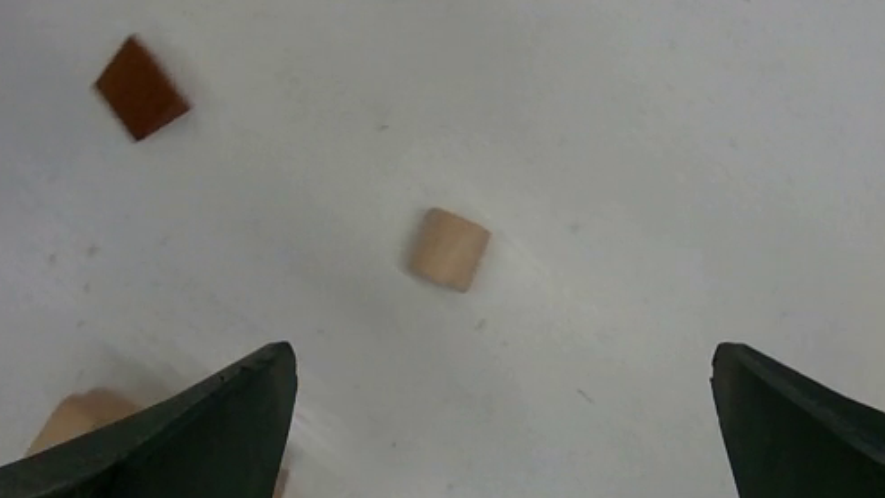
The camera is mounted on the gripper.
[request] Which direction, left or right, would a camera pan that heads toward the dark reddish-brown block at pixel (135, 86)?
[reply] left
[request] False or true: from the camera, it is false that the dark reddish-brown block at pixel (135, 86) is right of the small pale wooden cylinder at pixel (450, 242)?
[reply] true
